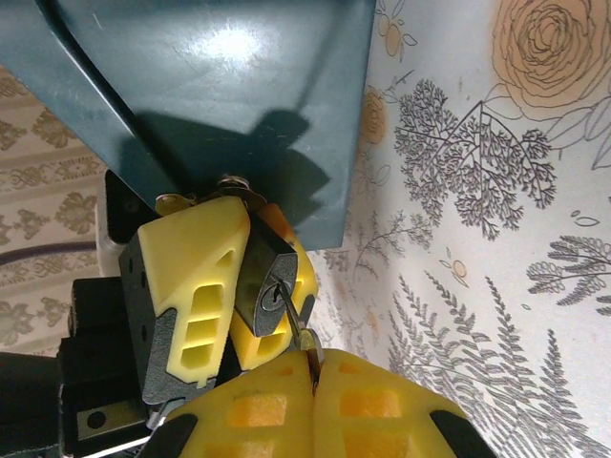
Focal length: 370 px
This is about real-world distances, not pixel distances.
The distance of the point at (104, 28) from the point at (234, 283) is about 76 millimeters.
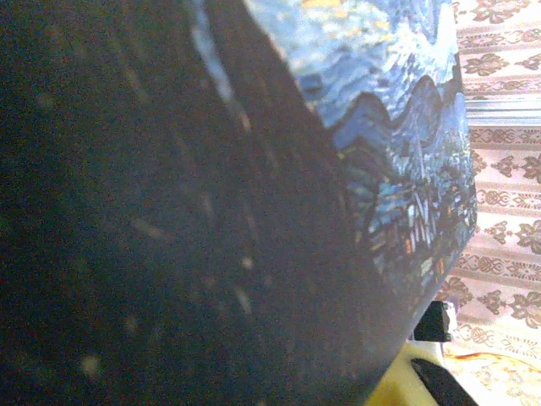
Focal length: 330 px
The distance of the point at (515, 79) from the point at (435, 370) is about 757 millimeters.
